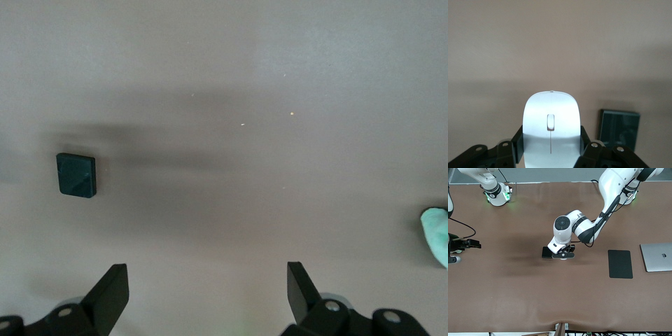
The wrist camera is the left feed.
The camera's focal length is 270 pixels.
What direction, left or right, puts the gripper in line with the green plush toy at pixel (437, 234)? Right
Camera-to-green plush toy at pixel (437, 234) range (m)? 0.427 m
